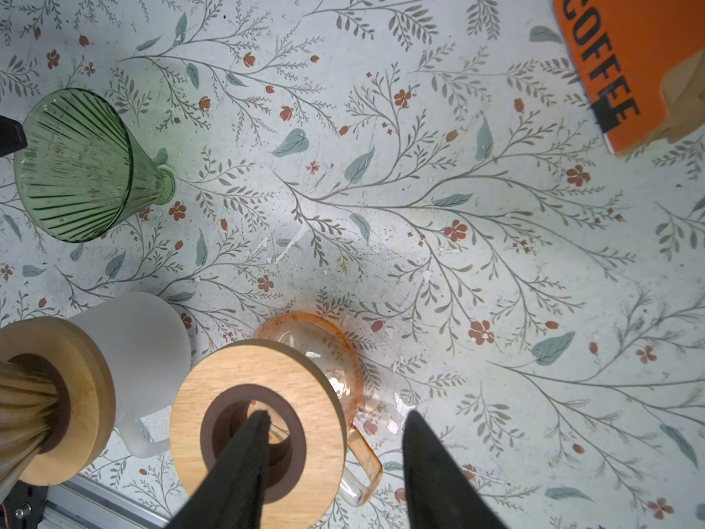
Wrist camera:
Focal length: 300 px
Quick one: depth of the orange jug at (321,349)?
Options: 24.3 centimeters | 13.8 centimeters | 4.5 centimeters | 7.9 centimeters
24.3 centimeters
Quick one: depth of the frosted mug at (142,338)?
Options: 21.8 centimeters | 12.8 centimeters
21.8 centimeters
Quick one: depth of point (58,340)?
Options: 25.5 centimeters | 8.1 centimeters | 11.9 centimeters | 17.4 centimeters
17.4 centimeters
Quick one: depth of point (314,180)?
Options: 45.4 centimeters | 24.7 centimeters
24.7 centimeters
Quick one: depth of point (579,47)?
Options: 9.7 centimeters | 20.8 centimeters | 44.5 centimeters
20.8 centimeters
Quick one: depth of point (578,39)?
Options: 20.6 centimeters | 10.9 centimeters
20.6 centimeters
